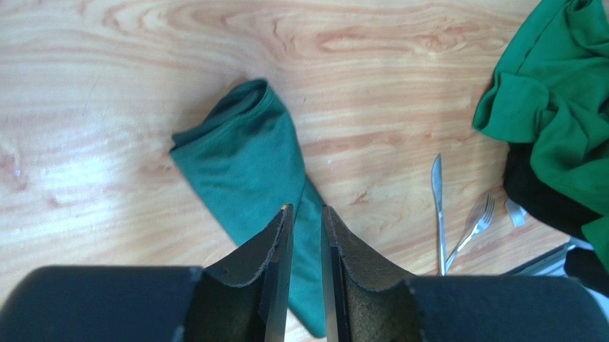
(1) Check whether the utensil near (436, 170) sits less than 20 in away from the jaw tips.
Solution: Yes
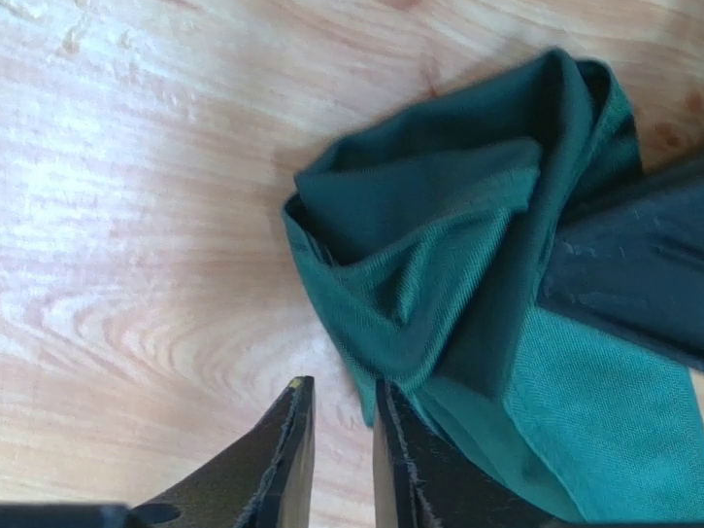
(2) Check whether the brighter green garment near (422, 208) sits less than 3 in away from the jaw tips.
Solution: Yes
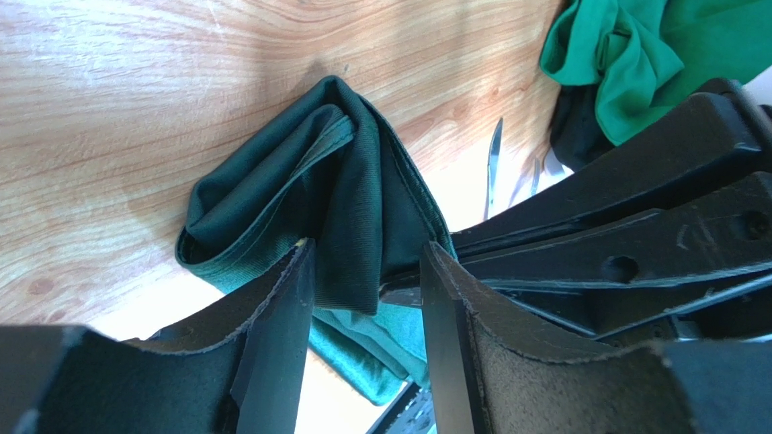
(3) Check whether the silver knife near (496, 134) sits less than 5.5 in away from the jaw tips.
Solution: No
